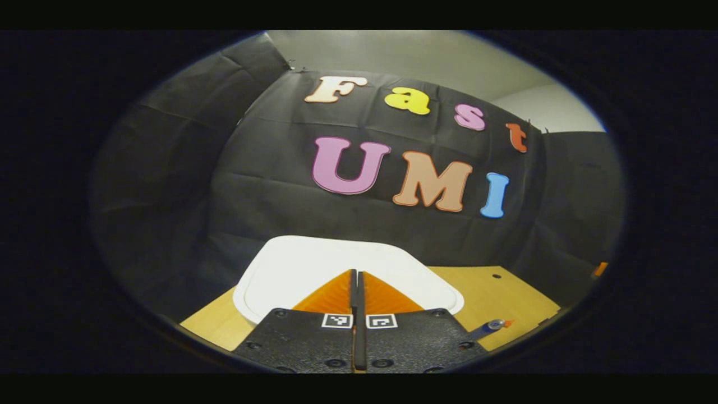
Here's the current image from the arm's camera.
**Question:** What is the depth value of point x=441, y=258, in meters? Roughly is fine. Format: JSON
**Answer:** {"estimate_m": 0.78}

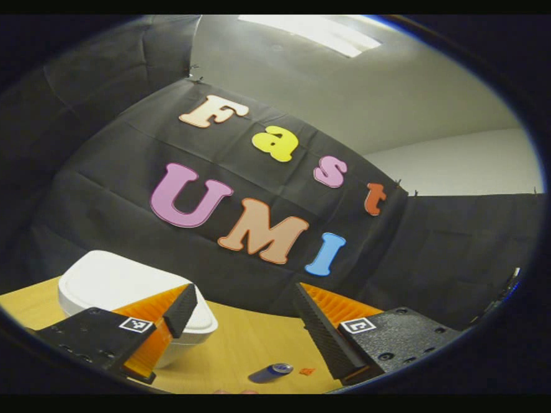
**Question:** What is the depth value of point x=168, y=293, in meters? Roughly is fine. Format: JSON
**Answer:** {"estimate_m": 0.10}

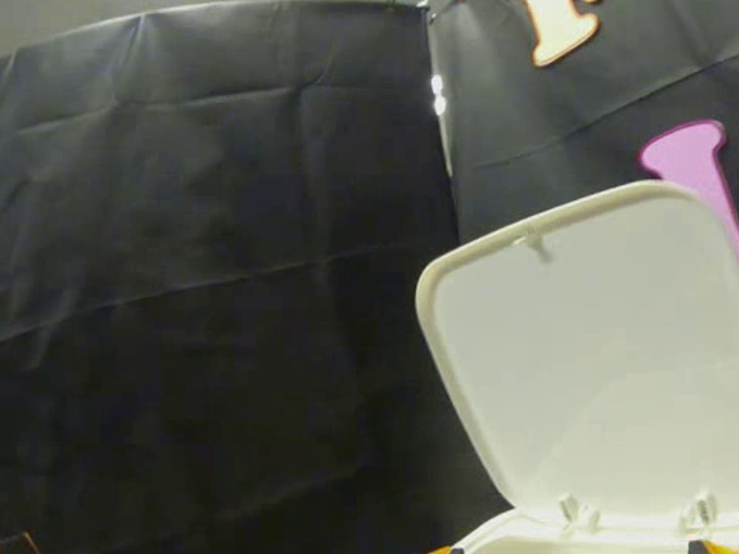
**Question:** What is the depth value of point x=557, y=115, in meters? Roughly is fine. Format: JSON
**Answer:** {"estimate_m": 0.87}

